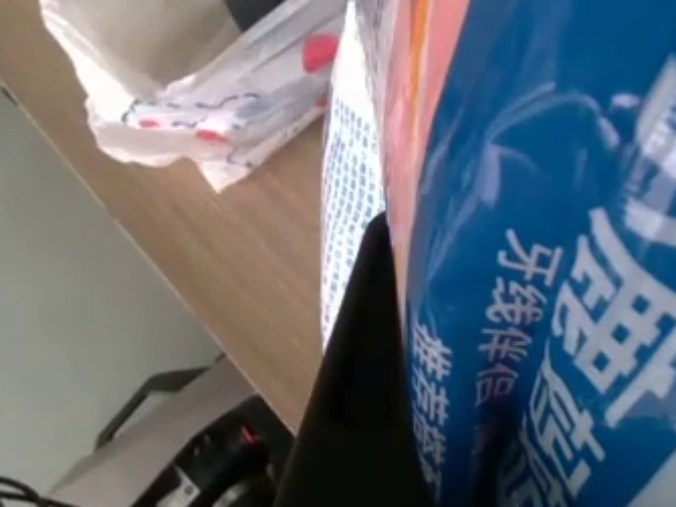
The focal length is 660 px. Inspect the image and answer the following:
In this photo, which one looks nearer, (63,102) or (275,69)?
(275,69)

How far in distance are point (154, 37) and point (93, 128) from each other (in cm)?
8.5

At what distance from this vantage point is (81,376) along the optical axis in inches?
52.55

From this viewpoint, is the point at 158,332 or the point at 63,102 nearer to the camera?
the point at 63,102

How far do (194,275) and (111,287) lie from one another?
102.2 cm

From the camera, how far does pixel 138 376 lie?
1302 mm

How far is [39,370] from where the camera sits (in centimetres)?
136.3

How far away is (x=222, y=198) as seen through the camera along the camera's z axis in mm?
454

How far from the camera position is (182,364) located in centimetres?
128.2

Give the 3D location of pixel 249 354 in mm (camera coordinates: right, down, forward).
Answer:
(-53, 62, 410)

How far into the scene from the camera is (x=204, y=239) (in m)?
0.447

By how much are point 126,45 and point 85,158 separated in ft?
0.283

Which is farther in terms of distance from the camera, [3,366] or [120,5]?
[3,366]

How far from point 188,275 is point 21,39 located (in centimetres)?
27.4

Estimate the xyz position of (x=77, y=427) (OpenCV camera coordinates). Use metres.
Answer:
(-0.495, 0.333, 1.297)

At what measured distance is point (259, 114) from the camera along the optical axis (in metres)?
0.417

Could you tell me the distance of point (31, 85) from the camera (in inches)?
21.16
